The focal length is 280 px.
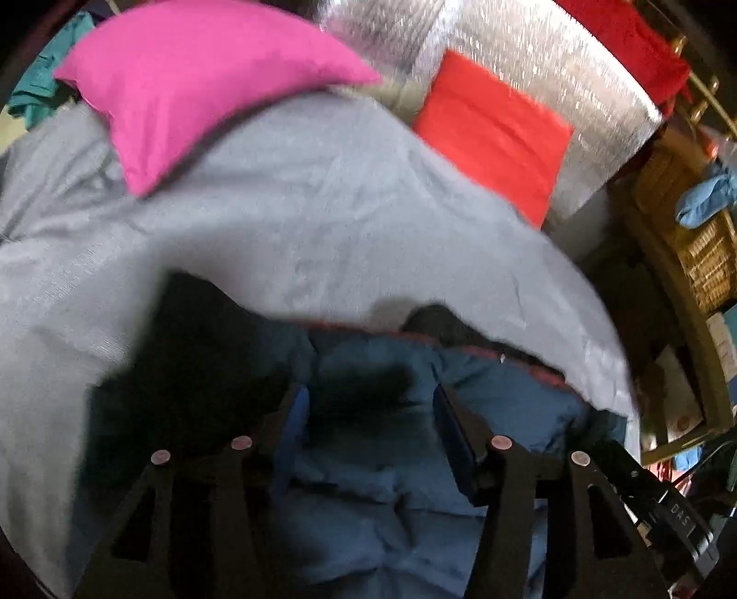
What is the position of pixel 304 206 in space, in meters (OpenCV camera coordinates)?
(-0.067, -0.114, 0.277)

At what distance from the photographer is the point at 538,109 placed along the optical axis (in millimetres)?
481

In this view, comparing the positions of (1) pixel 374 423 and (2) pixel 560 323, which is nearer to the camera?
(1) pixel 374 423

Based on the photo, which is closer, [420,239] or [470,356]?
[470,356]

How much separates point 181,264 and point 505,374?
0.24m

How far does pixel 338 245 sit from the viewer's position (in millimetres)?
266

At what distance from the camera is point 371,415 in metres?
0.13

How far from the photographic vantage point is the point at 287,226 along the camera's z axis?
0.25 metres

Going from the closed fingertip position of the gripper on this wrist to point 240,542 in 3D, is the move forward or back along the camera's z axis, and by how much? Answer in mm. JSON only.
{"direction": "back", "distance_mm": 91}

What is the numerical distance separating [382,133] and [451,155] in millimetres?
220

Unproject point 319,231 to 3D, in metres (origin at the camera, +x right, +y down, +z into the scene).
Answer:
(-0.048, -0.083, 0.267)

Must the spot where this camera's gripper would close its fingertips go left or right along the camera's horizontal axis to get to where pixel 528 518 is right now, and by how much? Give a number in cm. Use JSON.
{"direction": "right", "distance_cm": 3.6}

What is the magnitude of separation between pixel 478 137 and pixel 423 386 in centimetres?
59.5

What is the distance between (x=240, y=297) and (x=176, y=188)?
0.496ft

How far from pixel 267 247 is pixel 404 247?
0.15m

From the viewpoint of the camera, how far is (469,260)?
34.1 centimetres

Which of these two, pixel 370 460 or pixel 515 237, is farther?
pixel 515 237

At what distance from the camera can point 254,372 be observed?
0.13m

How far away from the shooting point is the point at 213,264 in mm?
198

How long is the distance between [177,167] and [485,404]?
1.162 feet

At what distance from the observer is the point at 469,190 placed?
17.28 inches

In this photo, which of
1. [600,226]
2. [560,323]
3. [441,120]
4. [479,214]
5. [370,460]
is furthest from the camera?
[600,226]

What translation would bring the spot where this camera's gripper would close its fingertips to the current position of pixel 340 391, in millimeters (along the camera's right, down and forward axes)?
(-13, 3, 3)

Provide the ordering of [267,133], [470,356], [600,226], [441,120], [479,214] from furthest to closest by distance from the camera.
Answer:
[600,226] → [441,120] → [479,214] → [267,133] → [470,356]

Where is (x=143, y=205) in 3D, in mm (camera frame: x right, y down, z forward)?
(-210, -103, 187)

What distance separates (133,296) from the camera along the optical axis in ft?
0.50

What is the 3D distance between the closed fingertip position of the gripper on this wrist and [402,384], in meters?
0.02
